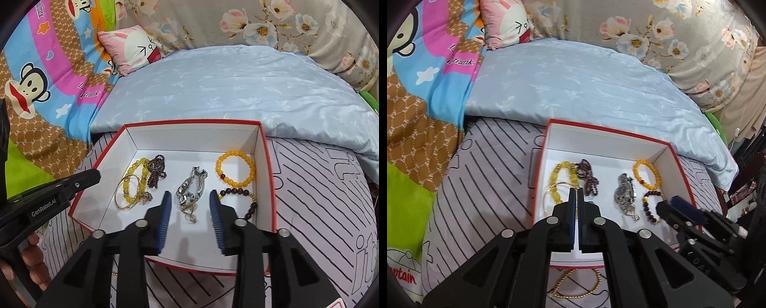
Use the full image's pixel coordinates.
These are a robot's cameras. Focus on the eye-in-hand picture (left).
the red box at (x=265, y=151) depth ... 15.3 centimeters
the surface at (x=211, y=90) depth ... 33.1 centimeters
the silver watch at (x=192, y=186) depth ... 20.4 centimeters
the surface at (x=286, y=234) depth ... 6.1 centimeters
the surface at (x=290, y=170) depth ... 19.2 centimeters
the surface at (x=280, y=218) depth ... 15.2 centimeters
